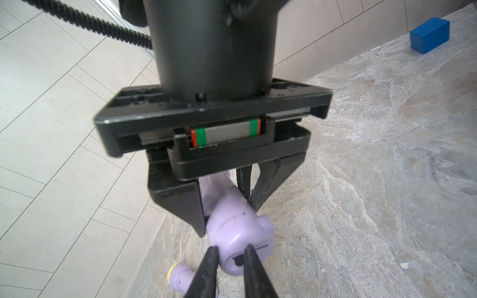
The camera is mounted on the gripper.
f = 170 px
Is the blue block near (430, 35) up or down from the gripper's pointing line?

Go up.

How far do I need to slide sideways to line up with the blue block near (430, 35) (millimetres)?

Roughly 296 mm right.

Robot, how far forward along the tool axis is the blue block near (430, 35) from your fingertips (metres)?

About 0.237 m.

